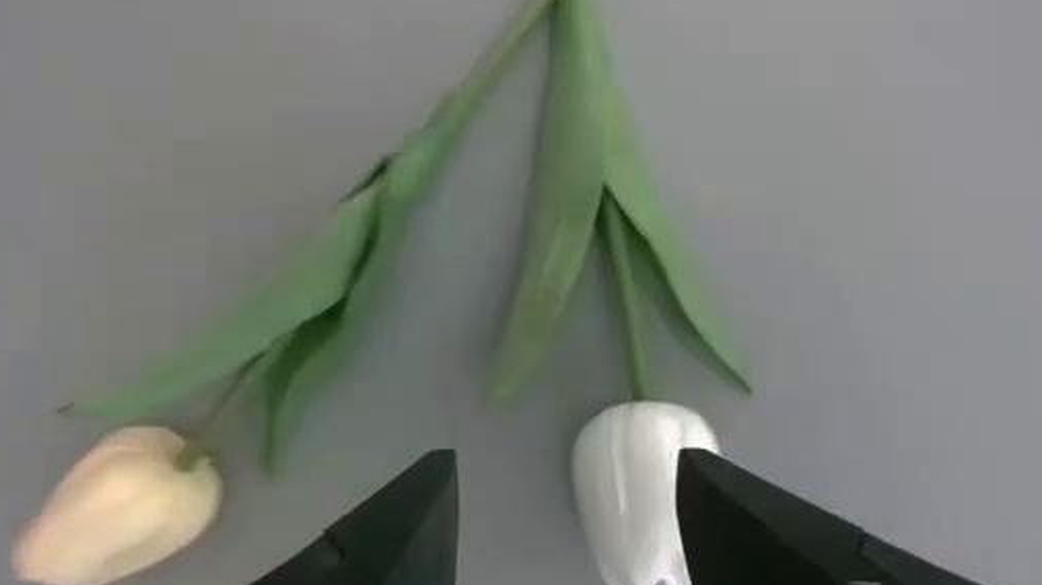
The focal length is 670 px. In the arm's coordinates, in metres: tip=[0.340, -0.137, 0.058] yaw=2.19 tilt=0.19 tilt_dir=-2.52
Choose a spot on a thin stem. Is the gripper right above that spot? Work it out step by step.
Thin stem: pixel (614, 223)
Going straight down, the gripper lands at: (549, 399)
Gap right in the picture ≈ 0.014 m
Gap up in the picture ≈ 0.043 m
Picture right, in the arm's axes = (cos(yaw), sin(yaw)) = (cos(2.19), sin(2.19)) = (-0.580, 0.814)
Picture up, in the arm's axes = (-sin(yaw), cos(yaw)) = (-0.814, -0.580)
Move = gap right × picture right + gap up × picture up = 0.014 × (-0.580, 0.814) + 0.043 × (-0.814, -0.580) = (-0.043, -0.014) m
Target = tip + move = (0.340, -0.137) + (-0.043, -0.014) = (0.297, -0.151) m
Length of the move = √((-0.043)² + (-0.014)²) = 0.045 m
Lined up (within 0.02 m)? 0.045 ≥ 0.02, so no
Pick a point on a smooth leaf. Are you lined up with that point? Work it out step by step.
Smooth leaf: pixel (569, 165)
Going straight down, the gripper lands at: (549, 399)
Gap right in the picture ≈ 0.003 m
Gap up in the picture ≈ 0.054 m
Picture right, in the arm's axes = (cos(yaw), sin(yaw)) = (cos(2.19), sin(2.19)) = (-0.580, 0.814)
Picture up, in the arm's axes = (-sin(yaw), cos(yaw)) = (-0.814, -0.580)
Move = gap right × picture right + gap up × picture up = 0.003 × (-0.580, 0.814) + 0.054 × (-0.814, -0.580) = (-0.046, -0.029) m
Target = tip + move = (0.340, -0.137) + (-0.046, -0.029) = (0.294, -0.166) m
Length of the move = √((-0.046)² + (-0.029)²) = 0.054 m
Lined up (within 0.02 m)? 0.054 ≥ 0.02, so no
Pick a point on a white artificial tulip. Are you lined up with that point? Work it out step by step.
White artificial tulip: pixel (128, 505)
Going straight down, the gripper lands at: (549, 399)
Gap right in the picture ≈ -0.092 m
Gap up in the picture ≈ -0.018 m
Picture right, in the arm's axes = (cos(yaw), sin(yaw)) = (cos(2.19), sin(2.19)) = (-0.580, 0.814)
Picture up, in the arm's axes = (-sin(yaw), cos(yaw)) = (-0.814, -0.580)
Move = gap right × picture right + gap up × picture up = -0.092 × (-0.580, 0.814) + (-0.018) × (-0.814, -0.580) = (0.068, -0.064) m
Target = tip + move = (0.340, -0.137) + (0.068, -0.064) = (0.408, -0.201) m
Length of the move = √(0.068² + (-0.064)²) = 0.093 m
Lined up (within 0.02 m)? 0.093 ≥ 0.02, so no
